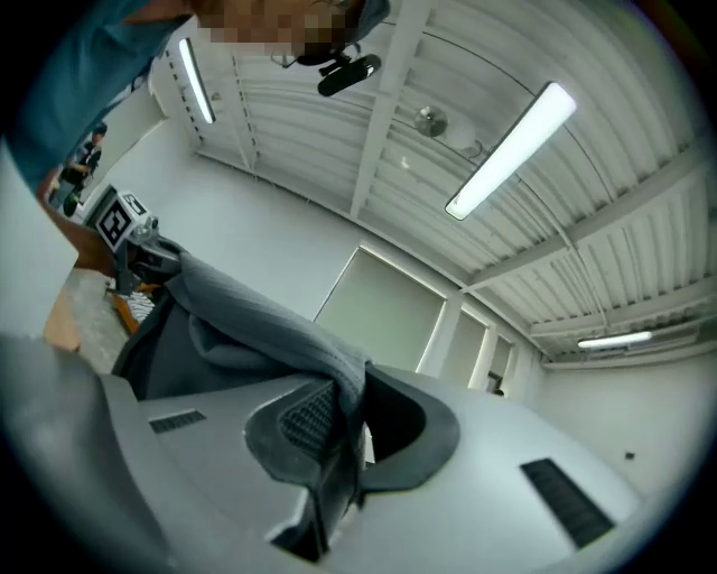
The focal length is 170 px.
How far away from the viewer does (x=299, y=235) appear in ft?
7.105

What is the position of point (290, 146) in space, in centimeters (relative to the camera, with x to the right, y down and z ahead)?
(-86.2, -174.1, 169.2)

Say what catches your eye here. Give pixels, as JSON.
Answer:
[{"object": "cloth", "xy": [245, 320]}]

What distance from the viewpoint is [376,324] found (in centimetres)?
218.7

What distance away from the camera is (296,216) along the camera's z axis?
221.8 centimetres

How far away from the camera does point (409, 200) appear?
171.6 centimetres

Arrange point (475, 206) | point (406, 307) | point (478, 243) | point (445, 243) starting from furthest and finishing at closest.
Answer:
point (406, 307) > point (445, 243) > point (478, 243) > point (475, 206)

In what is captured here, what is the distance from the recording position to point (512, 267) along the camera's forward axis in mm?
1511

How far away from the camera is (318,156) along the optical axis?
66.98 inches

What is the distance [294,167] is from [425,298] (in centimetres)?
265.0

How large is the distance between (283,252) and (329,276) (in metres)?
0.688

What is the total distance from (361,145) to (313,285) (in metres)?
1.637

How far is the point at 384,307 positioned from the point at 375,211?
128.9 centimetres

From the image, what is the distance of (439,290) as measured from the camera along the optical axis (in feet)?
7.757

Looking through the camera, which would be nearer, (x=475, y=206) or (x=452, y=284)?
(x=475, y=206)

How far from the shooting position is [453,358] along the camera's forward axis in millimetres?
2270

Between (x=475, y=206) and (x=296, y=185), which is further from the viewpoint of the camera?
(x=296, y=185)

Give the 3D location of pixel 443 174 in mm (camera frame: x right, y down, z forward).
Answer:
(750, -992, 1272)
